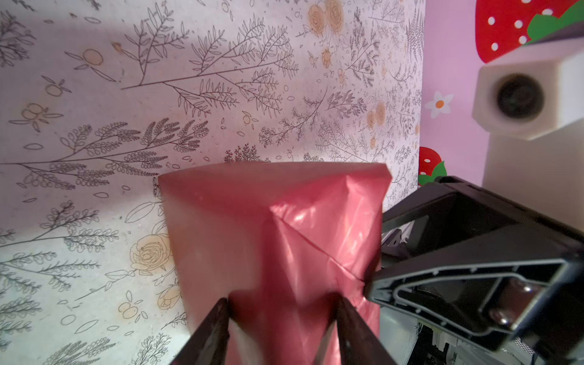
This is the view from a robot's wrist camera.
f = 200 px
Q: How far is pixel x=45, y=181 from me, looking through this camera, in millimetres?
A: 114 mm, roughly.
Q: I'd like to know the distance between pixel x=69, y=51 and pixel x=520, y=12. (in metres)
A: Around 0.728 m, point to point.
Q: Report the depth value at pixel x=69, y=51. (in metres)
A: 0.115 m from the camera.
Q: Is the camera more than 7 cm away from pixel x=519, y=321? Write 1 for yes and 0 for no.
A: 1
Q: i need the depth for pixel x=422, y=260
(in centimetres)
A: Roughly 10.1 cm.
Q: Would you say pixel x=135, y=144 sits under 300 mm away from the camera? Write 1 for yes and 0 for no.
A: 1
